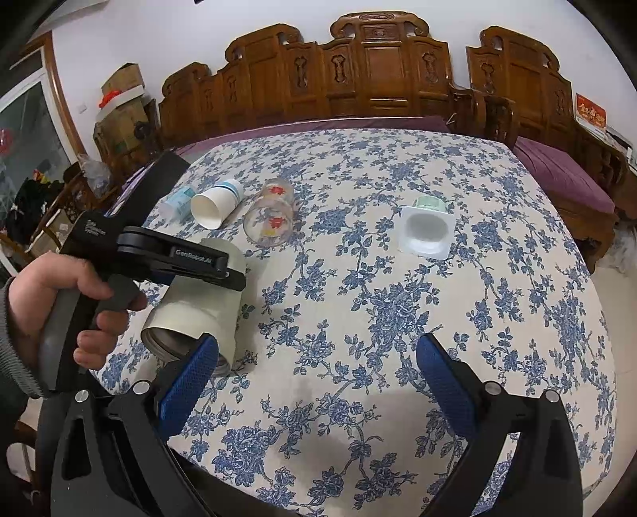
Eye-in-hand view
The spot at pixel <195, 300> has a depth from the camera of 191 millimetres.
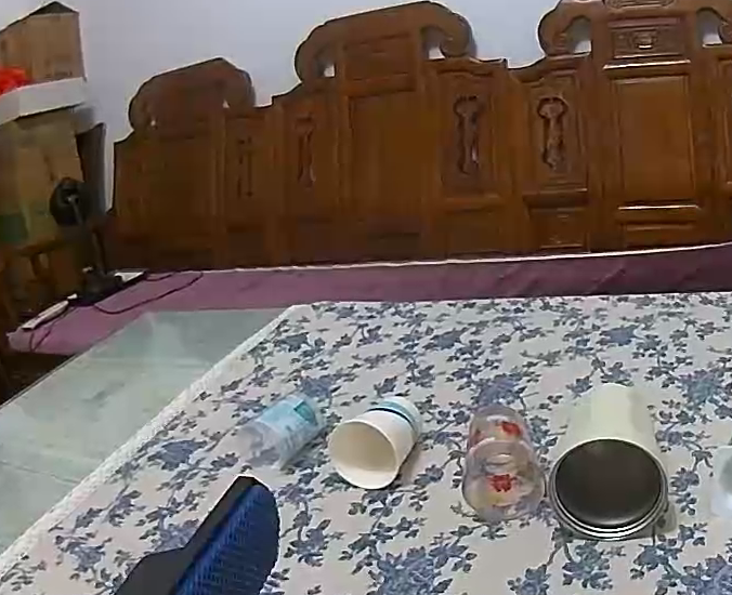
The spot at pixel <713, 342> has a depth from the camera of 730 millimetres.
